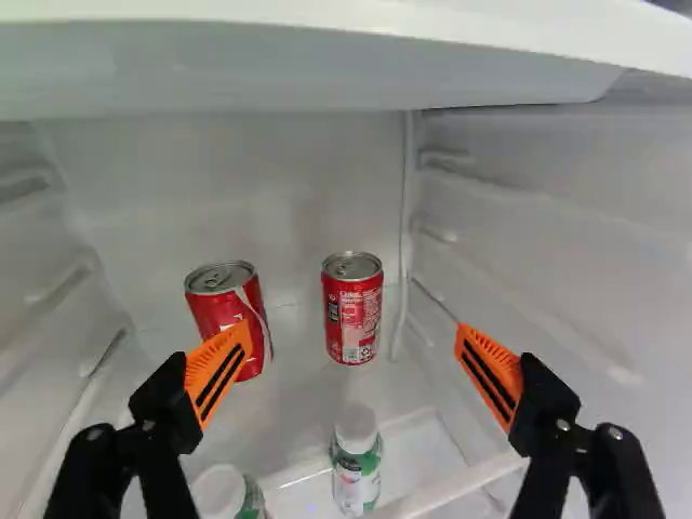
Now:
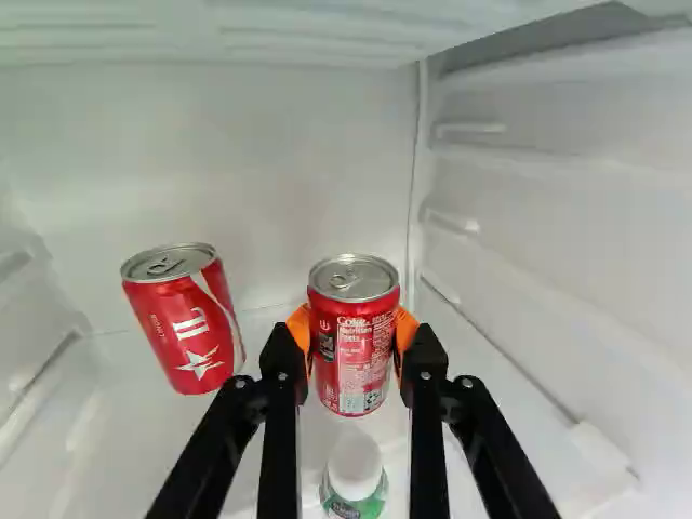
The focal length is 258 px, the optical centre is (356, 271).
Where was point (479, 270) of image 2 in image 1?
[457, 274]
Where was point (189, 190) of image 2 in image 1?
[217, 211]
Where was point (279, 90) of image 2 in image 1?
[290, 129]
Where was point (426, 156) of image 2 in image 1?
[414, 176]
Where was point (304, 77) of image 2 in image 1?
[310, 117]
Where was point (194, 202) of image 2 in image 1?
[221, 221]
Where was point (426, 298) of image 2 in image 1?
[417, 297]
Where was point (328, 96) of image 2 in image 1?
[330, 132]
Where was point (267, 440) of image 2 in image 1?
on the gripper
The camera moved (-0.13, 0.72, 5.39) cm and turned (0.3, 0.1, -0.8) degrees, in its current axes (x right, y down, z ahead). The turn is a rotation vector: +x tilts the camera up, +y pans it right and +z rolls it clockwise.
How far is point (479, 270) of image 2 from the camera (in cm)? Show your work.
Match in image 1: (457, 274)
Lens distortion: small
With the camera's turn undone = (457, 274) rotated by (-0.3, -0.1, 0.8) degrees = (456, 277)
Parallax in x = 456 - 479 = -23 px
Pixels from centre = 456 - 356 = 100 px
Depth = (focal length * move right - pixels from centre * move ahead) / parallax = (258 * (-0.13) - 100 * 5.39) / (-23) = (-33.54 - 539) / (-23) = -572.54 / (-23) = 24.9 cm
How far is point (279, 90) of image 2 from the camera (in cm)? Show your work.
Match in image 1: (290, 129)
Lens distortion: small
With the camera's turn undone = (290, 129) rotated by (-0.3, -0.1, 0.8) degrees = (292, 130)
Parallax in y = 130 - 90 = 40 px
Pixels from centre = 130 - 271 = -141 px
Depth = (focal length * move down - pixels from centre * move ahead) / parallax = (258 * 0.72 - (-141) * 5.39) / 40 = (185.76 - (-759.99)) / 40 = 945.75 / 40 = 23.6 cm
